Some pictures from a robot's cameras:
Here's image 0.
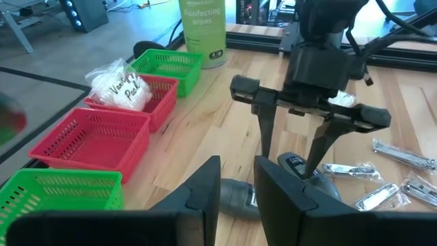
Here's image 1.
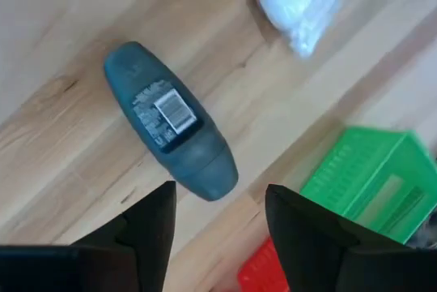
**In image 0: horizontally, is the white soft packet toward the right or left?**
Left.

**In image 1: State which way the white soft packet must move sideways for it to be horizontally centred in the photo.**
Left.

